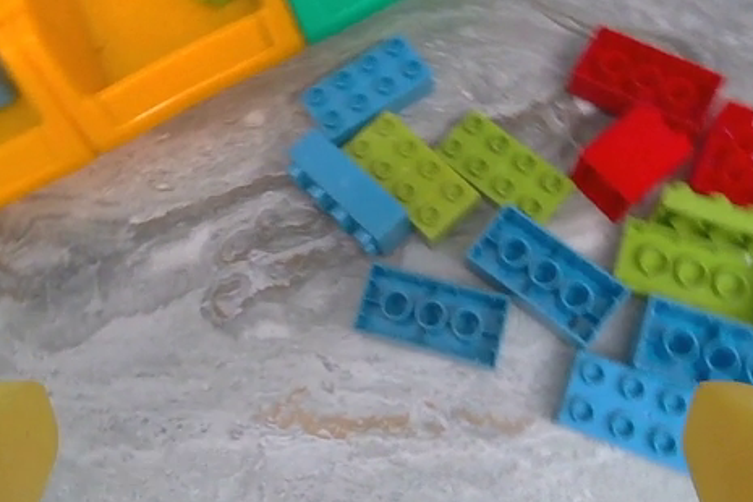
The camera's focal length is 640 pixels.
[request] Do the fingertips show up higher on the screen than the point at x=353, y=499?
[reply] yes
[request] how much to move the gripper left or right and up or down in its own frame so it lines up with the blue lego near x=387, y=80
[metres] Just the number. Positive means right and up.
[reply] [+0.011, -0.022]
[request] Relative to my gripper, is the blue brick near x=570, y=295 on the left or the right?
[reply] right
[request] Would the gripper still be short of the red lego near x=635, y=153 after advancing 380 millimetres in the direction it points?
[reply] no
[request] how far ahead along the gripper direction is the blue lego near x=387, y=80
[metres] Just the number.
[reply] 0.245
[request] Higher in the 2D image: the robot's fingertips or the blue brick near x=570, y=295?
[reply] the blue brick near x=570, y=295
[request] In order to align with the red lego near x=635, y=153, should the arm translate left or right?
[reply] right
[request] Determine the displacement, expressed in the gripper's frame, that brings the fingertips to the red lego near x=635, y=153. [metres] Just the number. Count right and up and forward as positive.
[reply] [+0.120, -0.039, +0.191]
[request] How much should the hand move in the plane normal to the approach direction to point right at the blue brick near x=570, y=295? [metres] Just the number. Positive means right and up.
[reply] [+0.090, -0.094]
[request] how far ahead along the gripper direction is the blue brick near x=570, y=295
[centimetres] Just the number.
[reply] 16.2
